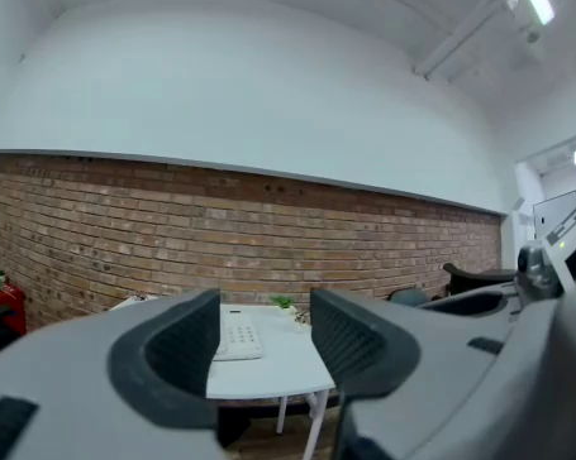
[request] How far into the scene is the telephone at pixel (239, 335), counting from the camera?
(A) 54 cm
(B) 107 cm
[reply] A
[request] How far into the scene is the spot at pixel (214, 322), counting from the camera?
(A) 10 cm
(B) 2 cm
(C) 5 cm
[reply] A
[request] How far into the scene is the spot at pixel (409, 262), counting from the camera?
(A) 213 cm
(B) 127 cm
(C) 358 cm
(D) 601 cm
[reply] B
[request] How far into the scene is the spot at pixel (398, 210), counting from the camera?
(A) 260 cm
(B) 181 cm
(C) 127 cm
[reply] C
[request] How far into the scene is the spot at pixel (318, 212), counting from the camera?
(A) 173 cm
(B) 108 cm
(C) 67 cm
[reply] B
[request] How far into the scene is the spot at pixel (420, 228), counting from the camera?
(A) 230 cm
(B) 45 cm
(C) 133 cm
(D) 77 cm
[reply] C
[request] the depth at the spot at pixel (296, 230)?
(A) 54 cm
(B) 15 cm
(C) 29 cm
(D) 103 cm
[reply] D
